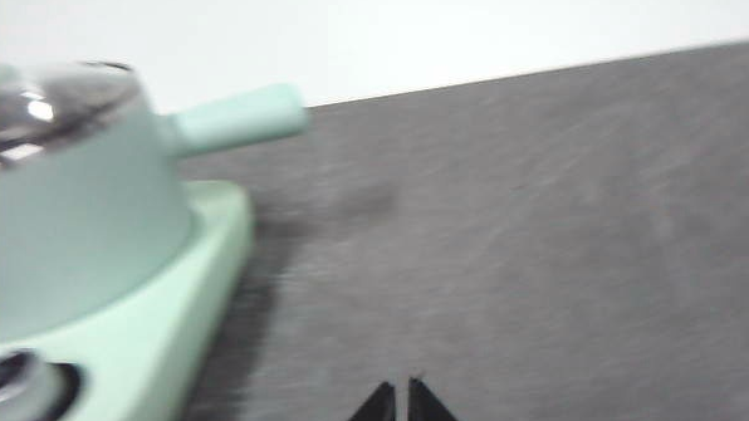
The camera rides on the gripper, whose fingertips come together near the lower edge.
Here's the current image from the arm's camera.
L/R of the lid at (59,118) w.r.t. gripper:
left
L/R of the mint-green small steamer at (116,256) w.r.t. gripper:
left
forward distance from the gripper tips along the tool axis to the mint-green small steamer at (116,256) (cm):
16.6
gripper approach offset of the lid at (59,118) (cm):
15.8
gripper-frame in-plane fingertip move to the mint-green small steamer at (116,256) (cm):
left: 14.3 / down: 2.8
